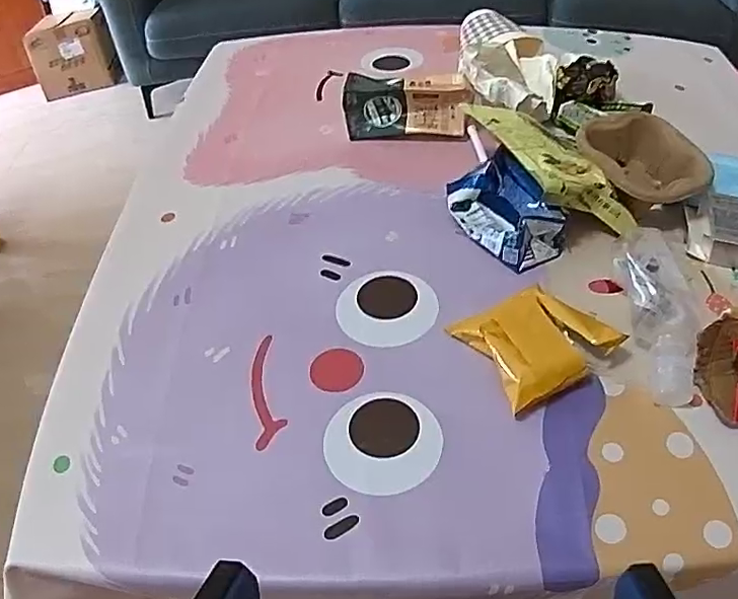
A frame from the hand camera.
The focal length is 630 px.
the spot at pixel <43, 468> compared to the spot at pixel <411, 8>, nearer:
spot at pixel <43, 468>
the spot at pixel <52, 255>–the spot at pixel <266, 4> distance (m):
0.93
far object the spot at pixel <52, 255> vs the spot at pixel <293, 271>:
spot at pixel <52, 255>
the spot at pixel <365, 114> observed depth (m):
0.53
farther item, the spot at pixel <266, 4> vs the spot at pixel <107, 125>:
spot at pixel <107, 125>
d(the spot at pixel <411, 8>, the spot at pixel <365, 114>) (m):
1.36
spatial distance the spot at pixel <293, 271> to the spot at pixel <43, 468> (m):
0.21
